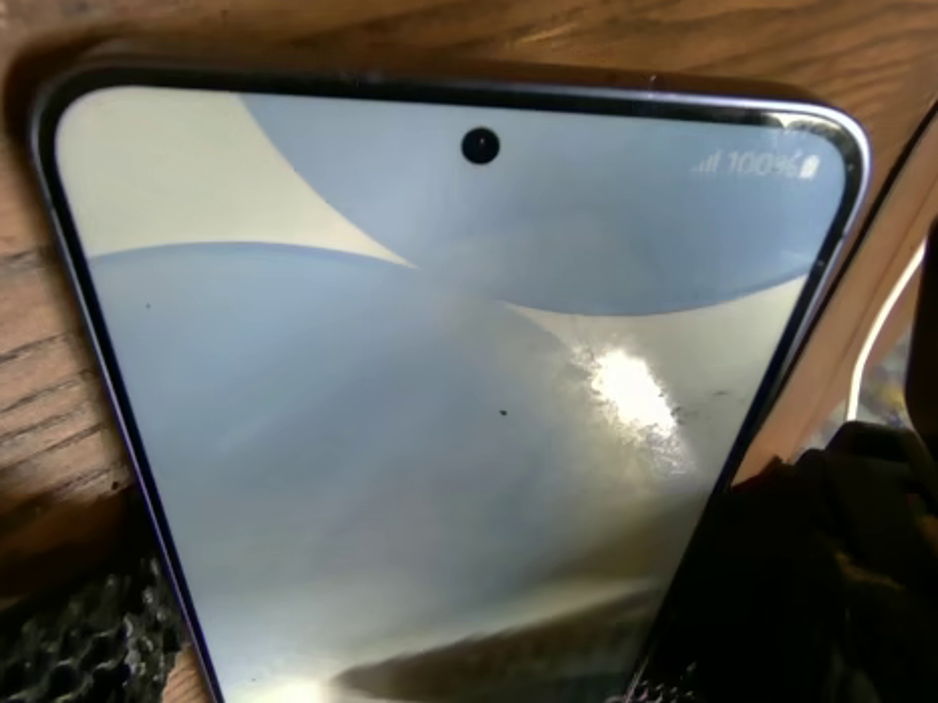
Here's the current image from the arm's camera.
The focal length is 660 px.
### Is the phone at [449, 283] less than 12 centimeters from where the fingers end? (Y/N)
Y

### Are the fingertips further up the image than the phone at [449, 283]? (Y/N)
N

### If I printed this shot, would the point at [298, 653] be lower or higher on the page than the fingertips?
lower

